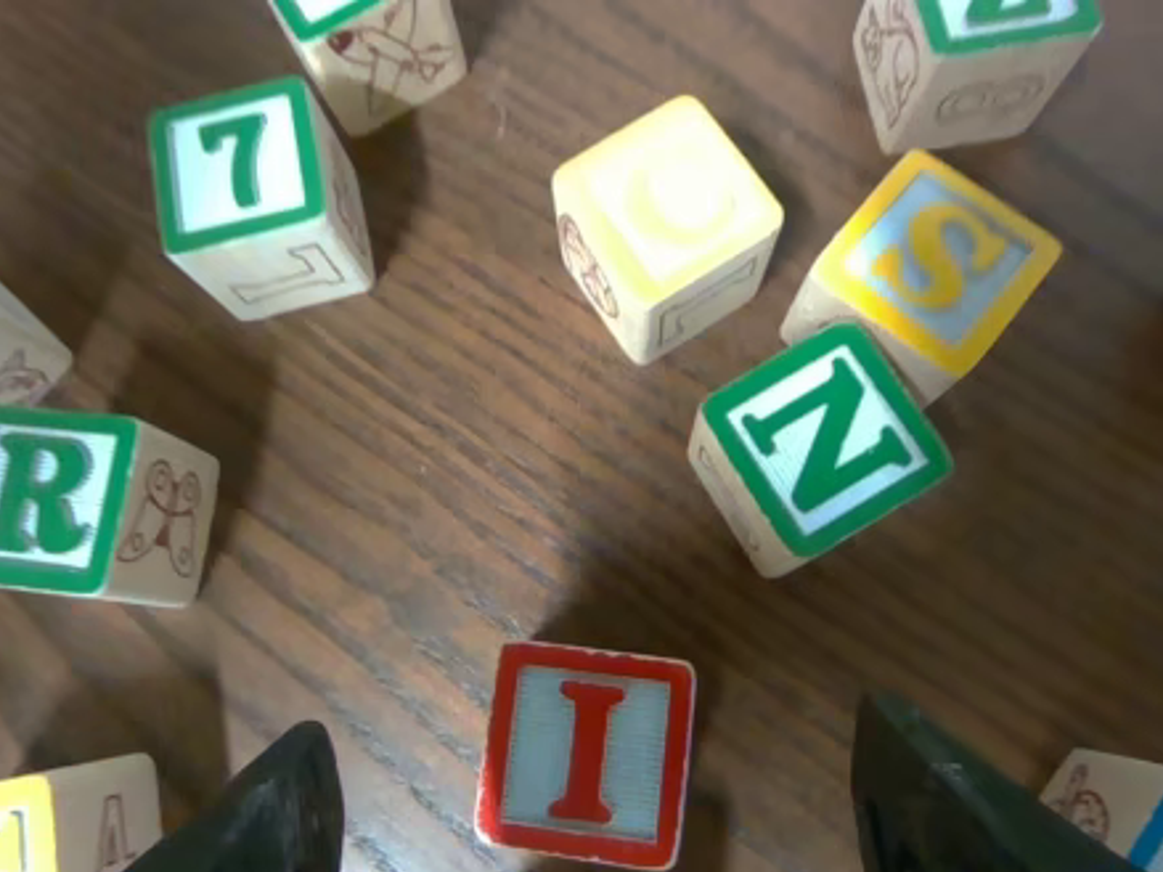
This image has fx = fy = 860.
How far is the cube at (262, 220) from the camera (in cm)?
15.7
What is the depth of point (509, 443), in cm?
16.7
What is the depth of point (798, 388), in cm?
13.4
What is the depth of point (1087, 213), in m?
0.169
